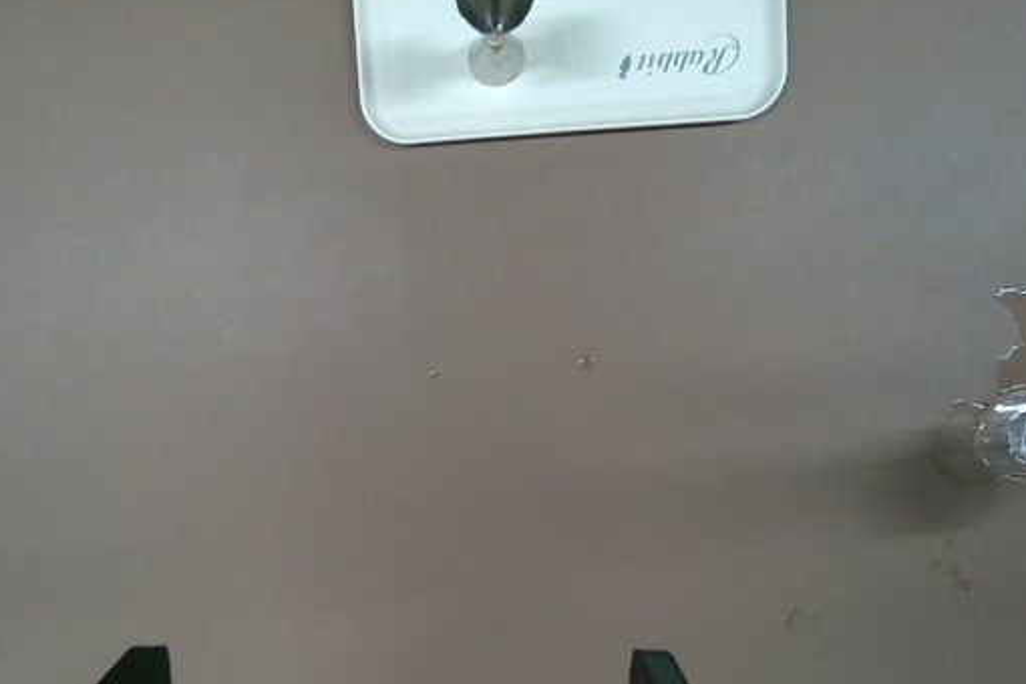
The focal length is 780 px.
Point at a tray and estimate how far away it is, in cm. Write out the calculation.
Pixel: (685, 31)
Edge pixels: (355, 29), (785, 29)
Size in pixels = 785 − 355 = 430 px
True size ≈ 31.2 cm
Depth = focal length × true size / size in pixels = 780 × 31.2 / 430 = 56.6 cm
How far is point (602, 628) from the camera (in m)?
0.621
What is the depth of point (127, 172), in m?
0.594
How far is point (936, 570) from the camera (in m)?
0.602
